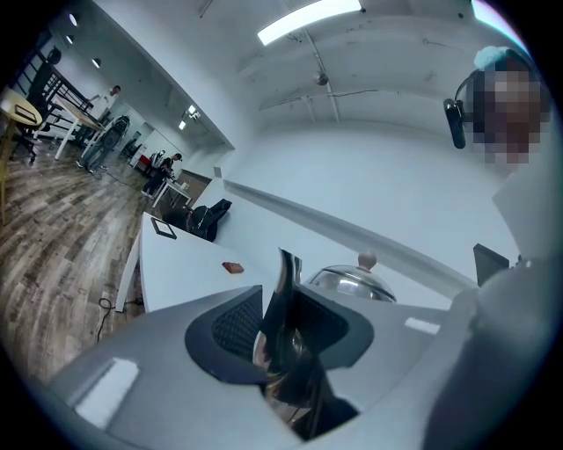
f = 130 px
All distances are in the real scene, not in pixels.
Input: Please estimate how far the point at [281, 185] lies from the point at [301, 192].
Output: I get 0.30 m.
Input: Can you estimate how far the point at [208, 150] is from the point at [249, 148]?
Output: It's about 2.78 m.
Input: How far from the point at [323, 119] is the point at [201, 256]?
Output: Approximately 2.49 m.
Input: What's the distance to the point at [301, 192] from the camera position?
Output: Roughly 1.43 m.
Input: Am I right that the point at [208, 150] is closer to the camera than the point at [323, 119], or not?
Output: Nope.
